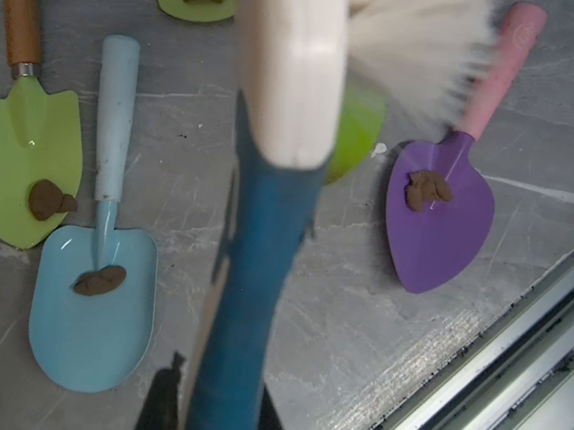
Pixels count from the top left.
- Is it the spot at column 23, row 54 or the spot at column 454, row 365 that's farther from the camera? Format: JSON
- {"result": "spot at column 454, row 365"}
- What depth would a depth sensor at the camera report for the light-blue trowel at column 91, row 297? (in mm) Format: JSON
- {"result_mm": 277}
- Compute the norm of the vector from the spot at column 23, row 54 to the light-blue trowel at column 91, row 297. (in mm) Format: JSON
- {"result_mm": 155}
